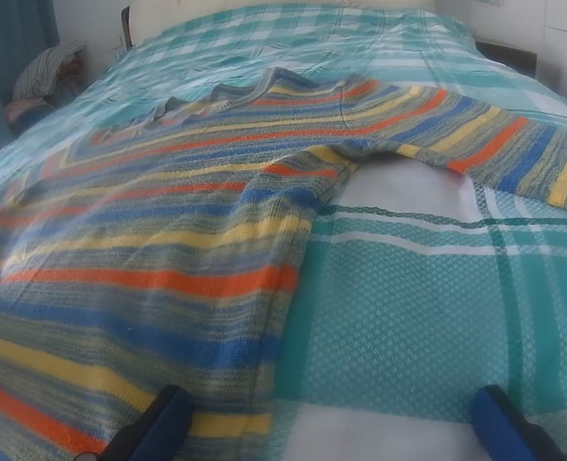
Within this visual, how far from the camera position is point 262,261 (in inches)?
5.14

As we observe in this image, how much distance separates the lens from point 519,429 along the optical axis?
2.21 inches

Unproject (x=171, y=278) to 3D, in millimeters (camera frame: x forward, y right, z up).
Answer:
(139, -49, -19)

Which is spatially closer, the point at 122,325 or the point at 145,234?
the point at 122,325

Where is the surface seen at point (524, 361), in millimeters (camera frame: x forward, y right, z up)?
(84, 80, -41)

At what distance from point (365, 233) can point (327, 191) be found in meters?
0.040

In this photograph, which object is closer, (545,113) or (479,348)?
(479,348)

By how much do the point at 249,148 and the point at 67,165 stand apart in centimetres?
28.6

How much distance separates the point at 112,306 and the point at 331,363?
100mm

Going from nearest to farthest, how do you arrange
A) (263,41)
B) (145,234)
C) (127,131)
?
(145,234)
(127,131)
(263,41)

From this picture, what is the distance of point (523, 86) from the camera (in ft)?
1.010

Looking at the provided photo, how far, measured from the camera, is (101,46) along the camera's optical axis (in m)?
1.795

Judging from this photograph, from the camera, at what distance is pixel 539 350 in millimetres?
85

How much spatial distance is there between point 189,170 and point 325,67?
1.033 feet

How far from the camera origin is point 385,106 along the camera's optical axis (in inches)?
10.65

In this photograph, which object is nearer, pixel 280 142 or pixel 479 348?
pixel 479 348

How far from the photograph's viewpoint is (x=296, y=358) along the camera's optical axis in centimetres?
10.5

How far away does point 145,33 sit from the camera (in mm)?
1582

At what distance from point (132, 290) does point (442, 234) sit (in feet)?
0.470

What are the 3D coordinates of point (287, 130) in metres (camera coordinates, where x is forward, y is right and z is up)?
(0.259, 0.001, 0.080)

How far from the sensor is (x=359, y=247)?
142mm

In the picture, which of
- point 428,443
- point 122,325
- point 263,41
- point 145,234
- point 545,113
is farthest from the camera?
point 263,41

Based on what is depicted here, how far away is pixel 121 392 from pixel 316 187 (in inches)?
5.31
